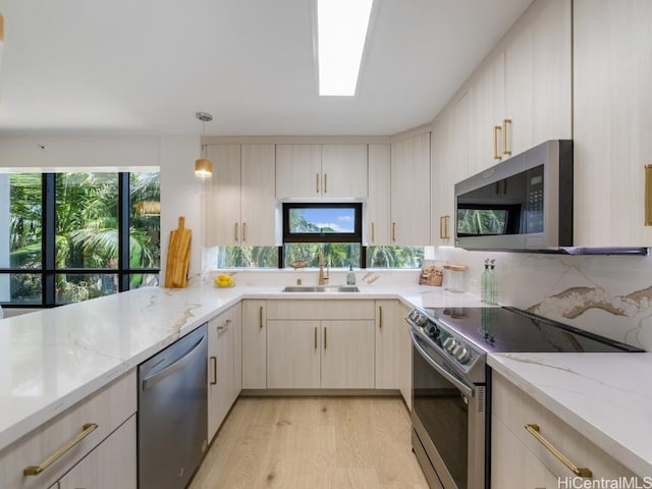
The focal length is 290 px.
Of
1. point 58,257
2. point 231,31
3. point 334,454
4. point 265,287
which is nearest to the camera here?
point 231,31

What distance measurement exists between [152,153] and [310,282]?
81.5 inches

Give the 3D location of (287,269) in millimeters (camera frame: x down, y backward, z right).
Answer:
(264, -3045, -403)

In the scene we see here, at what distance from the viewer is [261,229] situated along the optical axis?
113 inches

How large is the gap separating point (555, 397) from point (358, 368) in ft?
6.01

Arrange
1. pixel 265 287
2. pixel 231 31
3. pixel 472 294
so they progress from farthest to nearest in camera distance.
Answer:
1. pixel 265 287
2. pixel 472 294
3. pixel 231 31

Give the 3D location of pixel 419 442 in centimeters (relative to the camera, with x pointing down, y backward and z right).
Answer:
(114, -166, 54)

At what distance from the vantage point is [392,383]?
7.86 feet

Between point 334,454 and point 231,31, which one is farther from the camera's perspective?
point 334,454

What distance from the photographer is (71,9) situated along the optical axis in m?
1.33

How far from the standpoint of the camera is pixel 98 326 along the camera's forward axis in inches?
54.1

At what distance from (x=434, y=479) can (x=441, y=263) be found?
1804mm

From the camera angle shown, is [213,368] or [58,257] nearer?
[213,368]

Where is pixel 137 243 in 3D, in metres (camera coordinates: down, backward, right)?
(-0.01, -3.58, -2.35)

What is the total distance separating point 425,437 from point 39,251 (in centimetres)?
471

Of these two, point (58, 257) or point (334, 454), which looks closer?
point (334, 454)

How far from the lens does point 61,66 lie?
5.71 feet

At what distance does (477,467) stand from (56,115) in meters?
3.64

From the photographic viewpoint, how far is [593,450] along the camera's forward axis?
66 centimetres

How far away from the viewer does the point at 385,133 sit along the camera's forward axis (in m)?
2.81

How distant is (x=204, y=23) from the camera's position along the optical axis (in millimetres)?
1408

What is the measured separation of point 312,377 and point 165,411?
4.48ft

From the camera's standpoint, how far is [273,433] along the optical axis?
1979 mm
